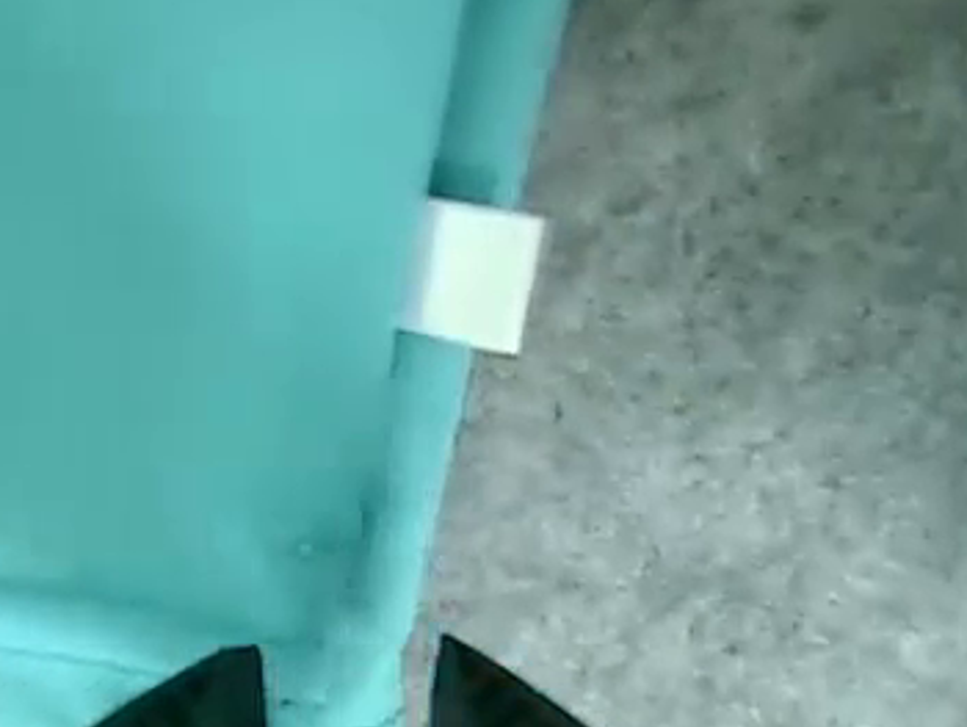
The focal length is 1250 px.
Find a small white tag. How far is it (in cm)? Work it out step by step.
Location: (476, 275)
Edge pixels: (457, 343), (485, 205)
Span in pixels = sqrt((485 - 457)**2 + (343 - 205)**2) = 141 px
Physical span ~ 1.4 cm
Distance = focal length * physical span / span in pixels = 1250 * 1.4 / 141 = 12.4 cm
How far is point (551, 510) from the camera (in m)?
0.143
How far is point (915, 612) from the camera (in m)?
0.151
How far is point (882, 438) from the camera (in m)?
0.142
